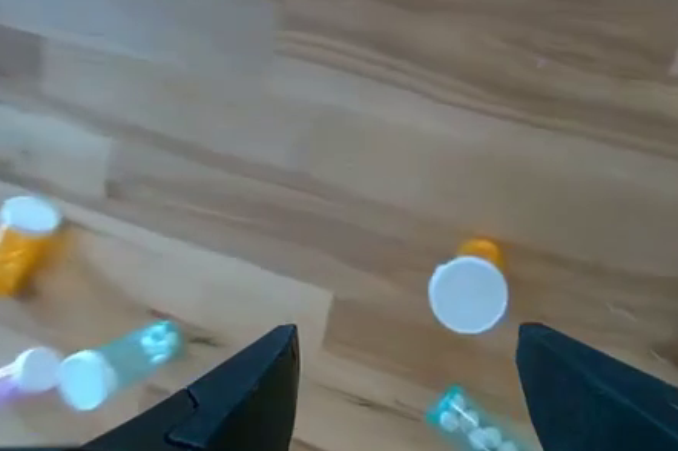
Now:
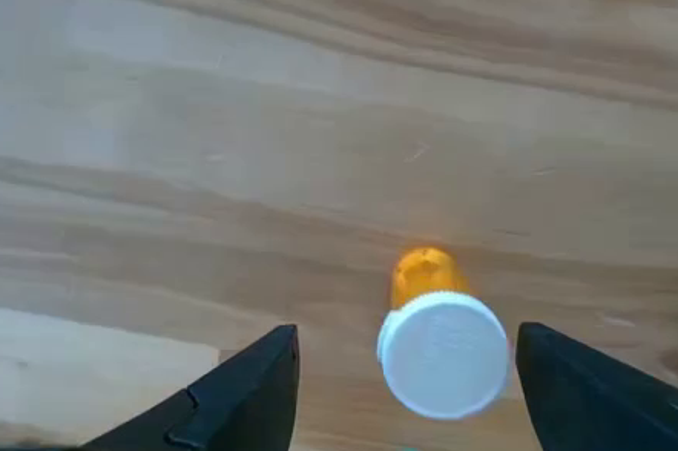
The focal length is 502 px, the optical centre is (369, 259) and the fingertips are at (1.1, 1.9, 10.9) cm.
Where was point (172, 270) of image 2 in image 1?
[315, 237]
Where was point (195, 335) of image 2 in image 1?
[321, 281]
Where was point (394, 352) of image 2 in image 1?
[438, 288]
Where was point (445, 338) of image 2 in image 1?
[469, 278]
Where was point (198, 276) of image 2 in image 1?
[330, 242]
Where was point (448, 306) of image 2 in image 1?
[474, 262]
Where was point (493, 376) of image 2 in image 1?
[498, 304]
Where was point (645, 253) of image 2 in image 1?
[647, 264]
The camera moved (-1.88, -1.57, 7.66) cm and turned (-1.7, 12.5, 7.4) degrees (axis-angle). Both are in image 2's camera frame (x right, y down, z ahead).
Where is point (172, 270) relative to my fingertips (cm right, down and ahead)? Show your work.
Match in image 1: (315, 237)
Lens distortion: small
Corrected for the turn = (315, 237) rotated by (1.7, -12.5, -7.4) degrees = (196, 235)
Shift in y = 235 - 270 = -35 px
Pixels from centre = 235 - 259 = -24 px
Depth = (focal length · move down - pixels from centre · move ahead) / shift = (502 · (-1.57) - (-24) · 7.66) / (-35) = (-788.14 - (-183.84)) / (-35) = -604.3 / (-35) = 17.3 cm
Right of the camera = (x - centre x) · depth / focal length = (172 - 369) · 17.3 / 502 = -6.8 cm
Down from the camera = (y - centre y) · depth / focal length = (270 - 259) · 17.3 / 502 = 0.4 cm
From the fingertips = (right, down, depth) - fingertips = (-6.8, 0.4, 17.3) - (1.1, 1.9, 10.9) = (-7.9, -1.5, 6.4) cm
Between the fingers? no
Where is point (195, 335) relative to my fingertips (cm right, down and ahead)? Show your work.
Match in image 1: (321, 281)
Lens distortion: small
Corrected for the turn = (321, 281) rotated by (1.7, -12.5, -7.4) degrees = (209, 280)
Shift in y = 280 - 335 = -55 px
Pixels from centre = 280 - 259 = 21 px
Depth = (focal length · move down - pixels from centre · move ahead) / shift = (502 · (-1.57) - 21 · 7.66) / (-55) = (-788.14 - 160.86) / (-55) = -949 / (-55) = 17.3 cm
Right of the camera = (x - centre x) · depth / focal length = (195 - 369) · 17.3 / 502 = -6.0 cm
Down from the camera = (y - centre y) · depth / focal length = (335 - 259) · 17.3 / 502 = 2.6 cm
From the fingertips = (right, down, depth) - fingertips = (-6.0, 2.6, 17.3) - (1.1, 1.9, 10.9) = (-7.1, 0.7, 6.4) cm
Between the fingers? no
